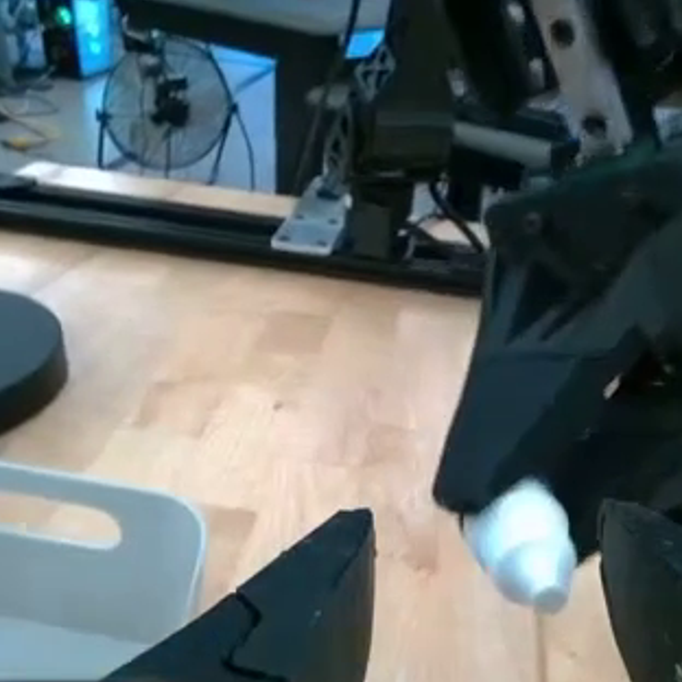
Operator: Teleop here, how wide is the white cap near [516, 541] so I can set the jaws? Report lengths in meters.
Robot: 0.018
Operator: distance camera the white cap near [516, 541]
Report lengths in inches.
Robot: 4.9
